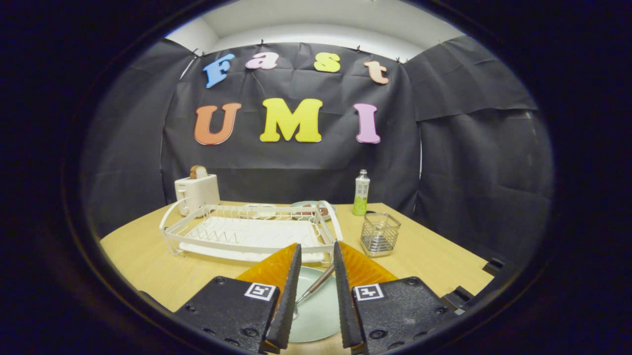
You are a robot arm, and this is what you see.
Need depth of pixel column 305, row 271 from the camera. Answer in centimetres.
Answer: Pixel column 305, row 271 sits about 24.5 centimetres away.
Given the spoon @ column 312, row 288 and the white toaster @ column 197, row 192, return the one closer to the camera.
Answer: the spoon
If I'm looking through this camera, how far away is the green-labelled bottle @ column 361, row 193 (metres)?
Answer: Roughly 0.629 metres from the viewpoint.
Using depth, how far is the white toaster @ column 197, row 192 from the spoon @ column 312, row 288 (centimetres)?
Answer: I'd say 53.7 centimetres.
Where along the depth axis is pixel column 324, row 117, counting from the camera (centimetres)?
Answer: About 84.2 centimetres.
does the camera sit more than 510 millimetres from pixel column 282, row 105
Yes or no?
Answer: yes
